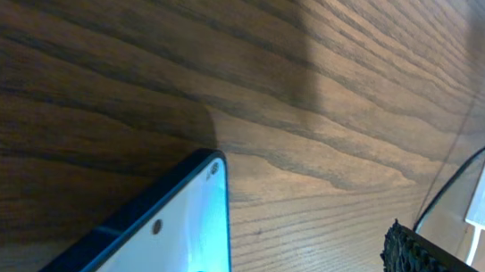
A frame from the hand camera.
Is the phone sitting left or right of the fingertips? left
